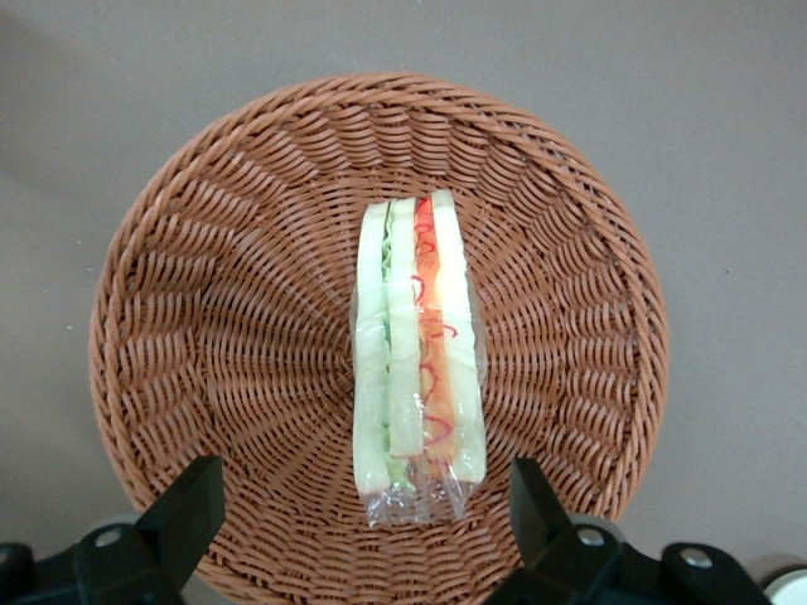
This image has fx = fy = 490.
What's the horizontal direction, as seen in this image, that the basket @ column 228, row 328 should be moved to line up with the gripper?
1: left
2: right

2

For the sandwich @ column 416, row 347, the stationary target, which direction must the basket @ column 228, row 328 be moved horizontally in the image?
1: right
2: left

1

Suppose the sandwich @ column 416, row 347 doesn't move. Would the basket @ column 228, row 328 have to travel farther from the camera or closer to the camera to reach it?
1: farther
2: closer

2

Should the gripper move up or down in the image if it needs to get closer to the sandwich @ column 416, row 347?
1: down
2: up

2

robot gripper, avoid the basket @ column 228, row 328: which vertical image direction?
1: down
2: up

1

